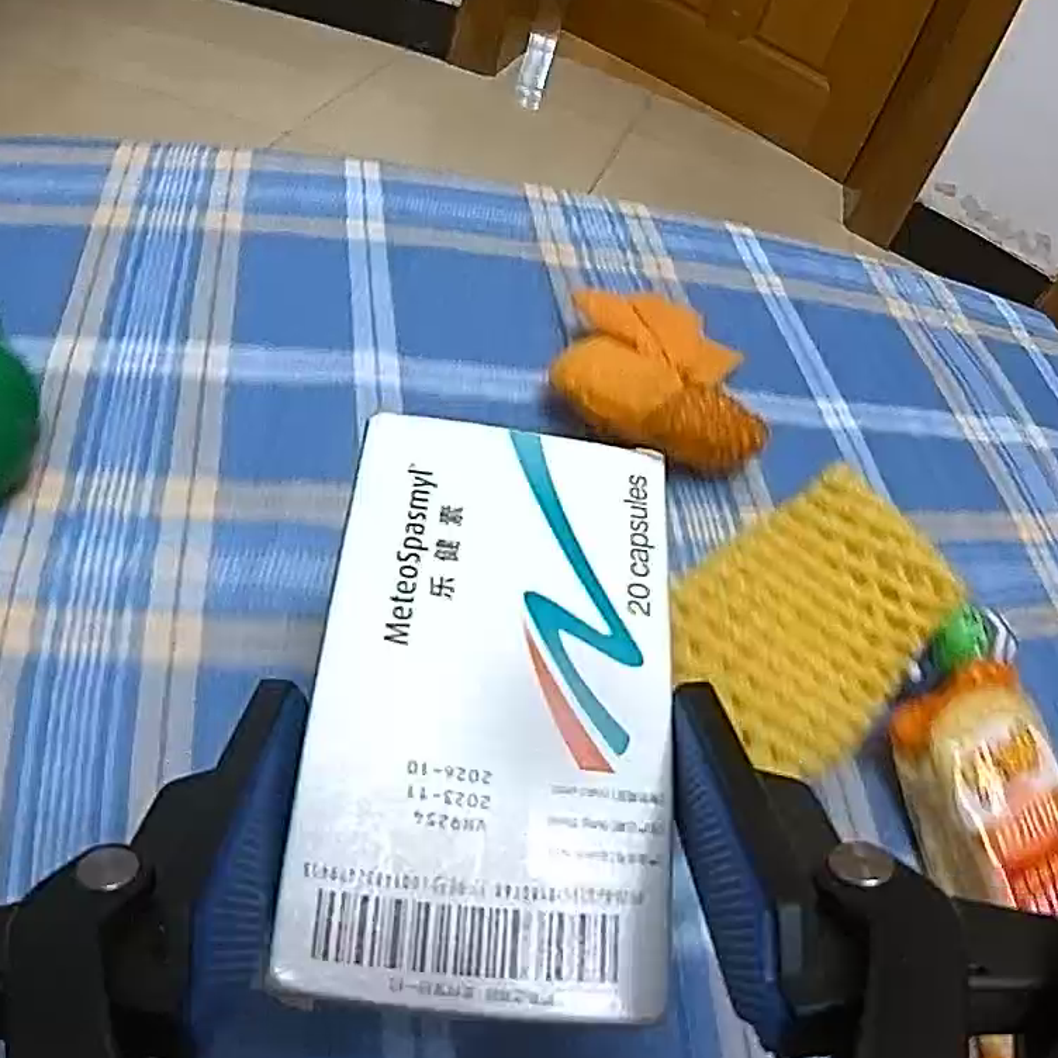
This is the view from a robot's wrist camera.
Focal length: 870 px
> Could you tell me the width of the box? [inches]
1.9 in.
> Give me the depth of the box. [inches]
4.0 in.
